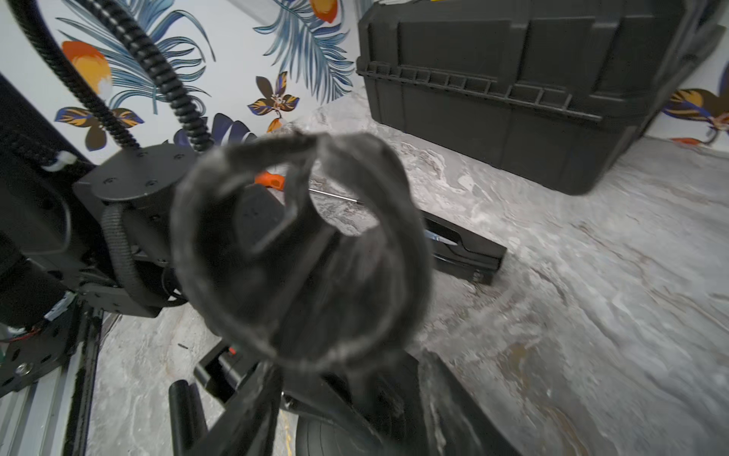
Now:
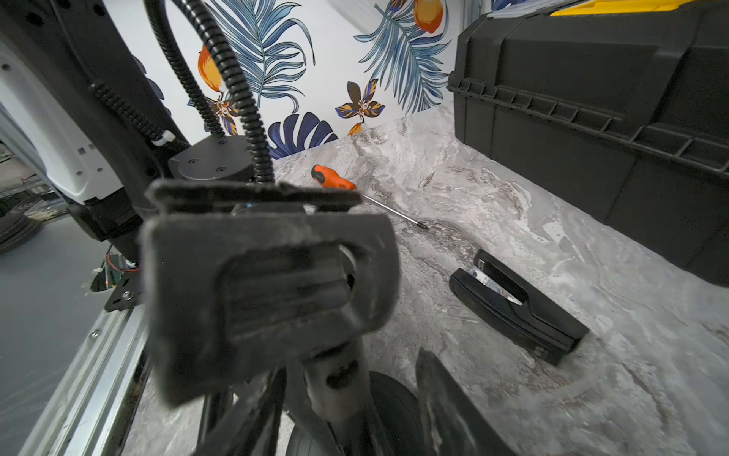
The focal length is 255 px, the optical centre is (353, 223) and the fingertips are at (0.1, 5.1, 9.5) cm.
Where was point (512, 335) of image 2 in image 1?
[454, 272]
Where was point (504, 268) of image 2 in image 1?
[437, 219]
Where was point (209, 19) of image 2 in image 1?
[110, 3]
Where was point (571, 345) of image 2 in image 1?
[498, 264]
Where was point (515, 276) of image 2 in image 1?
[447, 223]
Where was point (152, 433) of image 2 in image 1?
out of view
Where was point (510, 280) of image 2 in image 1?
[444, 227]
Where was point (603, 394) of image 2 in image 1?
[524, 294]
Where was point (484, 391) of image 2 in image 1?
[443, 324]
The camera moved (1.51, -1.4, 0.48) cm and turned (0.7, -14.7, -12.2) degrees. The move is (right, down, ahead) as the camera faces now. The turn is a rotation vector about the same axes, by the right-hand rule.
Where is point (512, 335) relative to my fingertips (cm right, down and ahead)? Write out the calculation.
In image 1: (454, 272)
Lens distortion: small, but non-square pixels can throw off triangulation
Depth by eye ≈ 22.0 cm
Right of the camera ≈ 13.8 cm
Down from the camera ≈ 9.1 cm
Offset = (right, down, depth) - fingertips = (13.8, 9.1, 22.0) - (0.1, 5.1, 9.5) = (13.7, 4.0, 12.5) cm
Would the fingertips close on that exact spot? no
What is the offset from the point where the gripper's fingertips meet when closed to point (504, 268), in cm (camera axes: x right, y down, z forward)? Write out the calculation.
In image 1: (437, 219)
Lens distortion: small, but non-square pixels can throw off triangulation
Depth by eye ≈ 24.6 cm
Right of the camera ≈ 14.6 cm
Down from the camera ≈ 4.1 cm
Offset = (right, down, depth) - fingertips = (14.6, 4.1, 24.6) - (0.1, 5.1, 9.5) = (14.5, -1.0, 15.1) cm
Would the fingertips close on that exact spot? no
